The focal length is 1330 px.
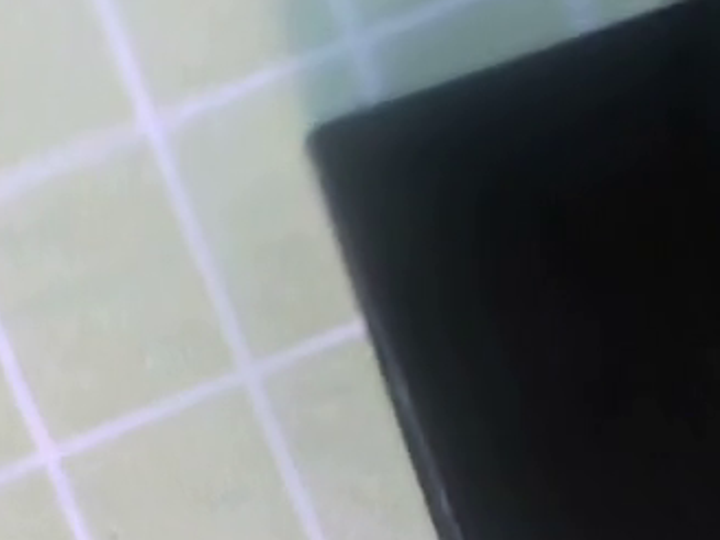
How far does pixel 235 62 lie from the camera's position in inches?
9.73

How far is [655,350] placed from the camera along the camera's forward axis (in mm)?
231

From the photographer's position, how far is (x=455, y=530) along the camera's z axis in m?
0.238

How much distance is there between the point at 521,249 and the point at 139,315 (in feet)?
0.233

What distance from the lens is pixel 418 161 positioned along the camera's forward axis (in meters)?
0.239

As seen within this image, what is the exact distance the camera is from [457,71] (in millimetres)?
251

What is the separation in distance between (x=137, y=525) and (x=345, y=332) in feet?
0.173

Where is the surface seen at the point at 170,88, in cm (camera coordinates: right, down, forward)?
(-3.4, -3.3, 24.7)

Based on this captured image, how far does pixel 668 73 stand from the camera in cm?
23.4

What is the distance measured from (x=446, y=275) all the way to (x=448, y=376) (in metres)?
0.018

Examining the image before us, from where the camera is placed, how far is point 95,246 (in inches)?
9.73

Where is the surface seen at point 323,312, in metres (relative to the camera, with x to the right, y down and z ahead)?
(-0.007, 0.008, 0.245)

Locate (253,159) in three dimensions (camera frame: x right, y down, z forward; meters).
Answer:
(-0.019, -0.020, 0.246)

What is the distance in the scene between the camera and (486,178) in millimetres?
236

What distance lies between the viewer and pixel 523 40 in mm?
252

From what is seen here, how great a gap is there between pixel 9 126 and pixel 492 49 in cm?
8.9

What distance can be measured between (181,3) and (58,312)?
6.0 cm
